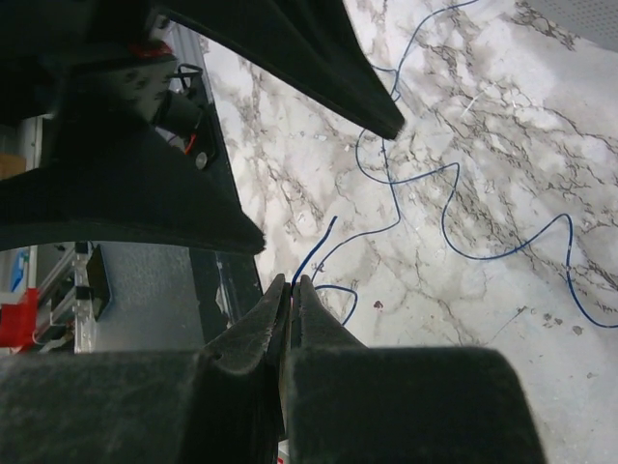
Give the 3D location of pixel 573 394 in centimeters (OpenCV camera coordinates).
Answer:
(17.3, 10.6, 24.8)

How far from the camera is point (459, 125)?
0.33 metres

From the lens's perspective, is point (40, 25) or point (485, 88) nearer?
point (40, 25)

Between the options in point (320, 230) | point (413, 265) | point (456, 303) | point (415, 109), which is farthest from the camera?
point (320, 230)

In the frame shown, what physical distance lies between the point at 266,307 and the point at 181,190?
0.08 m

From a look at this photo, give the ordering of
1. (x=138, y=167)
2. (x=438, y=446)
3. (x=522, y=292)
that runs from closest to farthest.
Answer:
1. (x=438, y=446)
2. (x=138, y=167)
3. (x=522, y=292)

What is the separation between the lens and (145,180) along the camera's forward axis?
155mm

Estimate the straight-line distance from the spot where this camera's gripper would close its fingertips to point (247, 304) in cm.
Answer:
34.4

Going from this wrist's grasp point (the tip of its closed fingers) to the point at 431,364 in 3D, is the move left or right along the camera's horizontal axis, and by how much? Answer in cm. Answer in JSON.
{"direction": "right", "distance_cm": 1.6}

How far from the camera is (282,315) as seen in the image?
0.10 metres

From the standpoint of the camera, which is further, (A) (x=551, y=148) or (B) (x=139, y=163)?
(A) (x=551, y=148)

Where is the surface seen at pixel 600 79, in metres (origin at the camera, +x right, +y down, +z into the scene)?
(0.207, -0.111, 0.269)

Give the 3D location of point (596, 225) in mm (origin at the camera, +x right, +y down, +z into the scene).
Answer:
(194, -6, 256)

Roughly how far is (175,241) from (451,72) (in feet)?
1.01

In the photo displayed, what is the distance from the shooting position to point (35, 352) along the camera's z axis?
98.4 cm

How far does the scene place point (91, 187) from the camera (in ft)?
0.46

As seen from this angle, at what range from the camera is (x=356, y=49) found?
0.12m

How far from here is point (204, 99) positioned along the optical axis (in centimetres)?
63.1

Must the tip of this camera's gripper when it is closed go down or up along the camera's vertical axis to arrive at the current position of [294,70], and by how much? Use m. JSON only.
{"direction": "up", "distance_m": 0.062}

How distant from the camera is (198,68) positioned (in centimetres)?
66.4

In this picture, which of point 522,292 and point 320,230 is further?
point 320,230

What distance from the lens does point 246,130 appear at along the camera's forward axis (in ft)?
1.78

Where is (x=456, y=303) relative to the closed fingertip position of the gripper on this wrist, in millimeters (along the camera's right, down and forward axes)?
(124, 36, 160)

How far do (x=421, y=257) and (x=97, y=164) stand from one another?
0.27 meters

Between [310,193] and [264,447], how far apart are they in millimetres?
381

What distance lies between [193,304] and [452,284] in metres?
0.38

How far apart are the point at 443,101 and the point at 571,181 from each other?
5.20 inches
